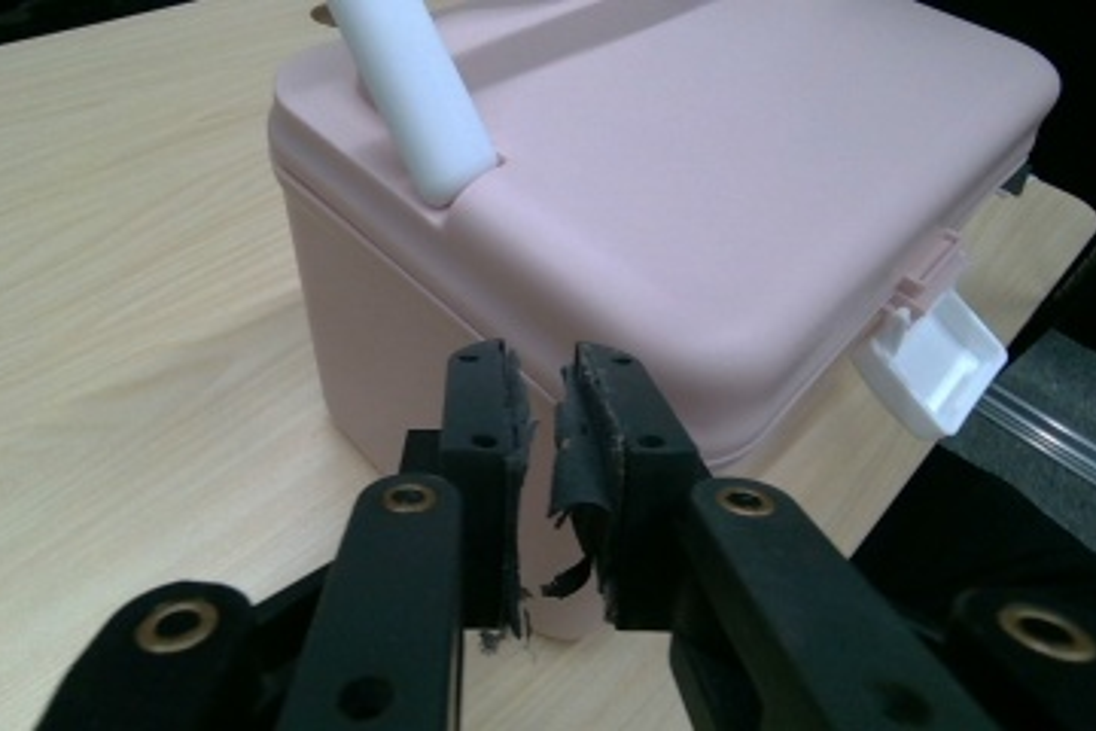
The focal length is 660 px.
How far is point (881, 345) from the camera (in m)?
0.171
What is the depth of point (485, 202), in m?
0.143
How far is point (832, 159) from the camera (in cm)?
15.9
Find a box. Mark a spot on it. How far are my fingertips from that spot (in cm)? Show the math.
Where the fingertips would meet: at (544, 403), depth ≈ 11.2 cm
Box: at (759, 144), depth ≈ 16.0 cm
Forward = object depth − fingertip depth = 16.0 − 11.2 = 4.8 cm
Right of the fingertips ≈ 5.7 cm
Down from the fingertips ≈ -6.0 cm
Total distance = √(forward² + right² + down²) = √(4.8² + 5.7² + (-6.0)²) = 9.6 cm
